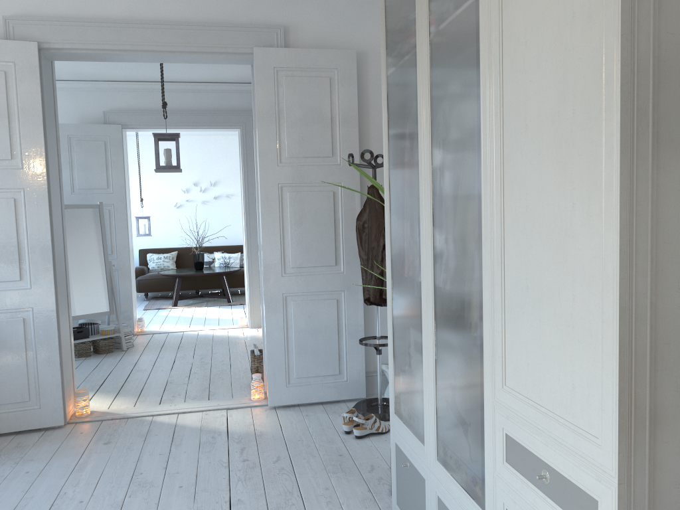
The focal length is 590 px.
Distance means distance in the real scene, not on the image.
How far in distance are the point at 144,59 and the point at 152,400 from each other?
2330mm

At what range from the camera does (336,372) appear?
3982 mm

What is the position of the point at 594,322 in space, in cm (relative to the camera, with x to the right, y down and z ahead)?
(46, 10, 107)

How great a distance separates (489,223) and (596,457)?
602mm

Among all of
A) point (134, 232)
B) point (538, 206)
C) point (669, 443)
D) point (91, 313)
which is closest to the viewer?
point (669, 443)

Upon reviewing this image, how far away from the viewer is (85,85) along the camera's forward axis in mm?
6344

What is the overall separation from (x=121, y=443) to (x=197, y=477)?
737 millimetres

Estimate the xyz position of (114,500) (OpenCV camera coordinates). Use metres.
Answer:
(-1.03, 1.07, 2.69)

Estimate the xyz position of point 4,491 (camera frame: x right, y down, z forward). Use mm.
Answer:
(-1603, 1079, 2812)

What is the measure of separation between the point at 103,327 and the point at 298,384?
2824mm

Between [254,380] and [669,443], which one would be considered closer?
[669,443]

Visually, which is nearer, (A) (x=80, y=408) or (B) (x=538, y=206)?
(B) (x=538, y=206)

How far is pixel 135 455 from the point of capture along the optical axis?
10.5ft

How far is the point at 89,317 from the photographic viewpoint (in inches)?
227

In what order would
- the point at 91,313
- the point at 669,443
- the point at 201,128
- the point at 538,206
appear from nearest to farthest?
the point at 669,443, the point at 538,206, the point at 91,313, the point at 201,128

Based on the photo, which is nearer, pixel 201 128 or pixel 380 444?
pixel 380 444

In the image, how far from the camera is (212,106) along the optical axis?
22.0 ft

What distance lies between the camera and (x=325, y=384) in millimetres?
3970

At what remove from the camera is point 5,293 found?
3.51 m

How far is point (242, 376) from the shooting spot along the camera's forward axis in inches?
188

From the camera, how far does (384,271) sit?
11.7 feet

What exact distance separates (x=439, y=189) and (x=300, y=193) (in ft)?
3.16

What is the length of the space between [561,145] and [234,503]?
216 centimetres
